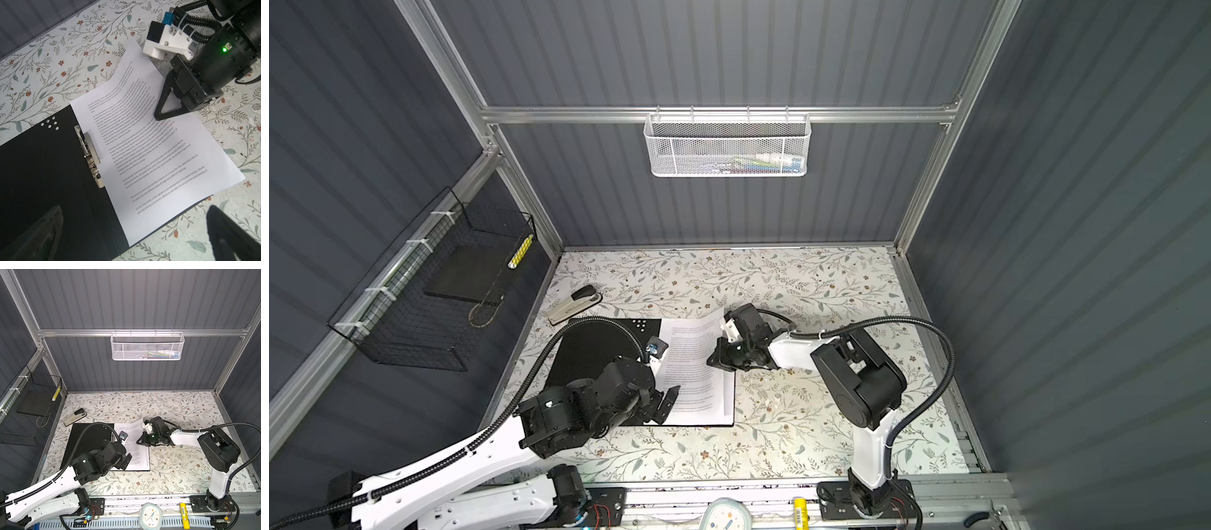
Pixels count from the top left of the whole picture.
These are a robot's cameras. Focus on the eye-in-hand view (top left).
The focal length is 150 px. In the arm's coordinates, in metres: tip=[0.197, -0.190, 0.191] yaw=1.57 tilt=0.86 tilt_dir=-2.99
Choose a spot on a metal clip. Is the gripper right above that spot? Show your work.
Metal clip: at (90, 155)
Spot straight below the gripper: (149, 201)
Gap right in the picture ~ -0.115 m
Gap up in the picture ~ 0.081 m
Picture right, in the arm's axes = (cos(yaw), sin(yaw)) = (cos(1.57), sin(1.57)) = (0.001, 1.000)
Picture up, in the arm's axes = (-sin(yaw), cos(yaw)) = (-1.000, 0.001)
Move = gap right * picture right + gap up * picture up = -0.115 * (0.001, 1.000) + 0.081 * (-1.000, 0.001) = (-0.081, -0.115) m
New position = tip + move = (0.197, -0.190) + (-0.081, -0.115) = (0.116, -0.305) m
Distance to move = sqrt((-0.081)**2 + (-0.115)**2) = 0.141 m
Lined up (within 0.02 m)? 0.141 >= 0.02, so no
